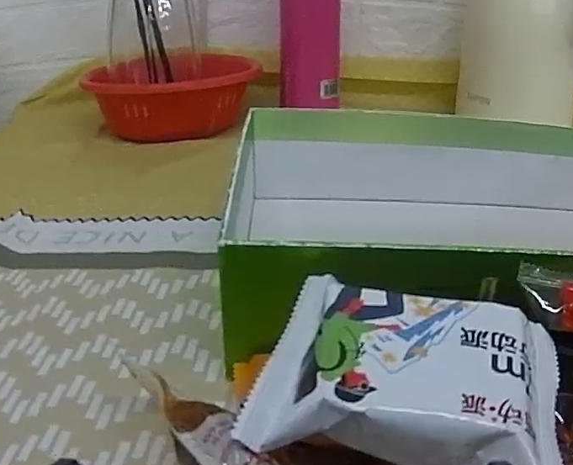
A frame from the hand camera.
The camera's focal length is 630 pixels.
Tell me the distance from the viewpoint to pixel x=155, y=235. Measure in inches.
16 inches.

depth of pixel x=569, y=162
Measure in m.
About 0.44 metres from the camera.

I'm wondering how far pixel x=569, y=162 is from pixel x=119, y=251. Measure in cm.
Roughly 33 centimetres in a straight line.

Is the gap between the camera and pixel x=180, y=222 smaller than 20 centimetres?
no

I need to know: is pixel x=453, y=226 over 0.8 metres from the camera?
no

